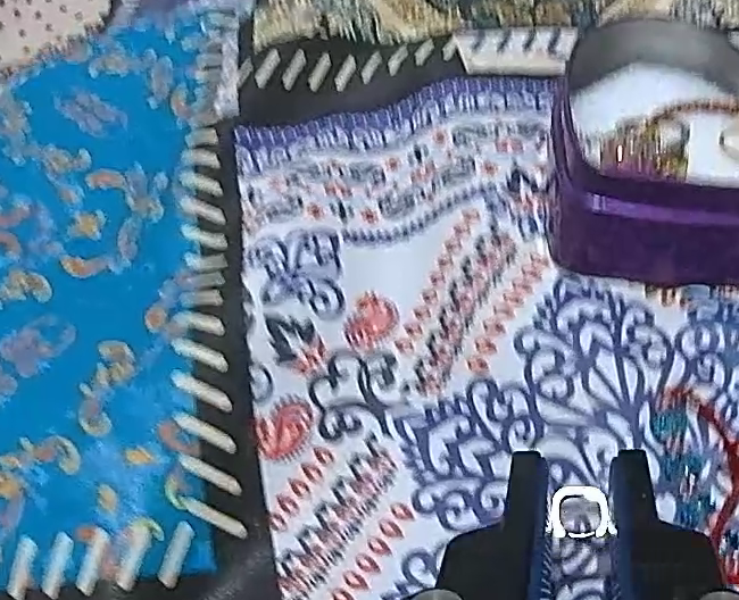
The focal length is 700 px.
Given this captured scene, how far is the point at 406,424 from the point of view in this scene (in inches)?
6.63

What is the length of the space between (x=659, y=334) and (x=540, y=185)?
0.060 meters

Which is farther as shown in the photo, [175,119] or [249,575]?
[175,119]

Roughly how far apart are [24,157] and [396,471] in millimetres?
187

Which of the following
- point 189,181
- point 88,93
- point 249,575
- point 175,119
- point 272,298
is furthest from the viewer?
point 88,93

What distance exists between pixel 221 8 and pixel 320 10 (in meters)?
0.073

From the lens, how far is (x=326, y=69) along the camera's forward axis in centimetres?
24.6

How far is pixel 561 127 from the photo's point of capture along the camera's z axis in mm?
166

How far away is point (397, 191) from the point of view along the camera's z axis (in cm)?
21.5

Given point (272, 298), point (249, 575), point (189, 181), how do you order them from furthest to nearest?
point (189, 181)
point (272, 298)
point (249, 575)

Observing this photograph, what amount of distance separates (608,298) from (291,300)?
0.272ft

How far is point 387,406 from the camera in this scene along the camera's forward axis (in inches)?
6.78

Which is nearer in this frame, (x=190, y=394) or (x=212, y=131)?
(x=190, y=394)

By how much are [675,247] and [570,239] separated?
27 mm

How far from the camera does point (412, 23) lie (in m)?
0.261

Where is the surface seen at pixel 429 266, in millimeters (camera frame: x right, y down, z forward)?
(16, -9, 193)

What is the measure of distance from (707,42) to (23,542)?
24.5cm

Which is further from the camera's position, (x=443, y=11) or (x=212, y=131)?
(x=443, y=11)

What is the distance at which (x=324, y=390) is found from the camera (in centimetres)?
17.5

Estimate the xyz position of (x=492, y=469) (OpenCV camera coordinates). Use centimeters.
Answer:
(2.7, 3.9, 15.4)

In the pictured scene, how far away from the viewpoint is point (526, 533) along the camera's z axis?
95mm

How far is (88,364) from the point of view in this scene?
0.173 meters

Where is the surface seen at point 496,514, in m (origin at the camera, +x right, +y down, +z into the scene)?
(0.027, 0.048, 0.149)
